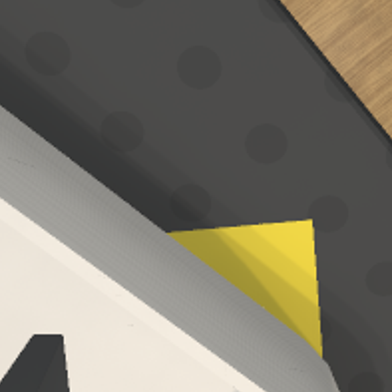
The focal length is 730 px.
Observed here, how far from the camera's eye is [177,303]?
0.252 m

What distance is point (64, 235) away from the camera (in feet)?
0.771

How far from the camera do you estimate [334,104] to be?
26.0 centimetres

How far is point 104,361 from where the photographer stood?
30.7cm

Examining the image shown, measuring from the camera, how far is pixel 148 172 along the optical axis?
27.6 centimetres
